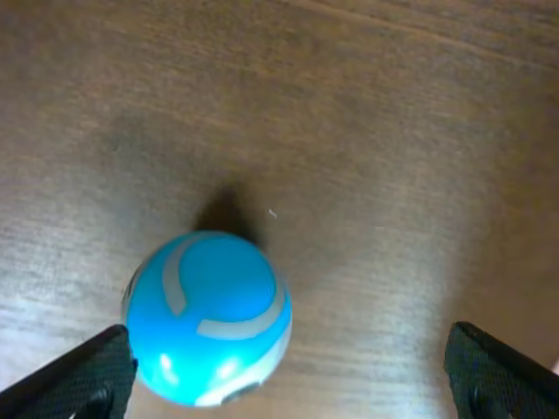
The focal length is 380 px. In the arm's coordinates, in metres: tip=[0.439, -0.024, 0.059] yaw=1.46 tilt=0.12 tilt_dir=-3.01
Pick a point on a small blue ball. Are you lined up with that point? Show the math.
Small blue ball: at (205, 306)
Where the gripper would land: (297, 236)
Error right in the picture ~ -0.026 m
Error up in the picture ~ -0.002 m
Picture right, in the arm's axes = (cos(yaw), sin(yaw)) = (cos(1.46), sin(1.46)) = (0.111, 0.994)
Picture up, in the arm's axes = (-sin(yaw), cos(yaw)) = (-0.994, 0.111)
Move = error right * picture right + error up * picture up = -0.026 * (0.111, 0.994) + (-0.002) * (-0.994, 0.111) = (-0.001, -0.026) m
Goal = tip + move = (0.439, -0.024) + (-0.001, -0.026) = (0.438, -0.050) m
Length of the move = sqrt((-0.001)**2 + (-0.026)**2) = 0.026 m
Lined up (within 0.02 m)? 0.026 >= 0.02, so no
